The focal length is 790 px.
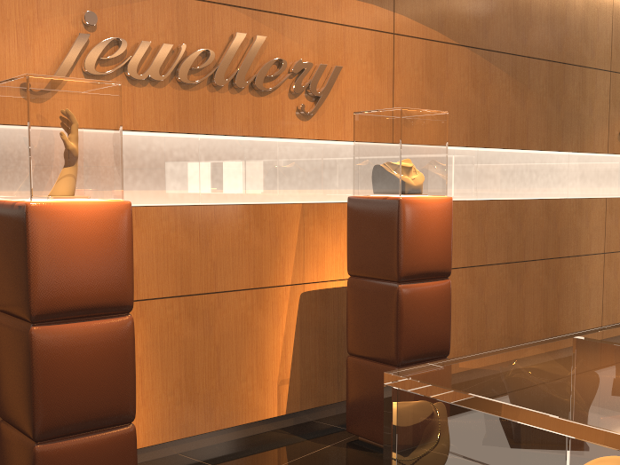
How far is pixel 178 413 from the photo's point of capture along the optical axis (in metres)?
4.50

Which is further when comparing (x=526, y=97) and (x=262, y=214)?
(x=526, y=97)

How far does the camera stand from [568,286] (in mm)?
6933

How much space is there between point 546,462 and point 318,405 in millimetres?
4070

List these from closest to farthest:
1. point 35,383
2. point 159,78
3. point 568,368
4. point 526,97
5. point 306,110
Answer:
point 568,368 → point 35,383 → point 159,78 → point 306,110 → point 526,97

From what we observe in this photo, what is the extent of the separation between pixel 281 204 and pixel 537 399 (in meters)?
3.70

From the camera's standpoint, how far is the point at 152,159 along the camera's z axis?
433cm

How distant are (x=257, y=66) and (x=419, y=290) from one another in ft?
5.40

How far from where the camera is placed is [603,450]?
3.64 feet

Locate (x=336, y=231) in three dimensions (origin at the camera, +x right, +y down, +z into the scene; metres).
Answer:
(0.17, -0.01, 5.19)

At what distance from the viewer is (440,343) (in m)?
4.67

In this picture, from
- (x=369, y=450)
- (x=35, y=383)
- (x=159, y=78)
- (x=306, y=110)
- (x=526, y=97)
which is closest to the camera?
(x=35, y=383)

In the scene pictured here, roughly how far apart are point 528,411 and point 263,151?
3721 mm

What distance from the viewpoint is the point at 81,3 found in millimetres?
4039

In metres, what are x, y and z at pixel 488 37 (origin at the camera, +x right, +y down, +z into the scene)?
(1.37, -1.49, 6.07)

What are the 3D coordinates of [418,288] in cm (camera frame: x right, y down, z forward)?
(63, 33, 454)

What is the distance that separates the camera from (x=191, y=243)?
4504mm

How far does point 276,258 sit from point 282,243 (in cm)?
10

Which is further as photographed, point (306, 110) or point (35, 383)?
point (306, 110)

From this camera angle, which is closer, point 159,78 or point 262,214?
point 159,78

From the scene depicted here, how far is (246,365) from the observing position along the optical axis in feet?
15.7

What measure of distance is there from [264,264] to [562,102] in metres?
3.35

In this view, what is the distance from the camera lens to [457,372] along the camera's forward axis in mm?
1453
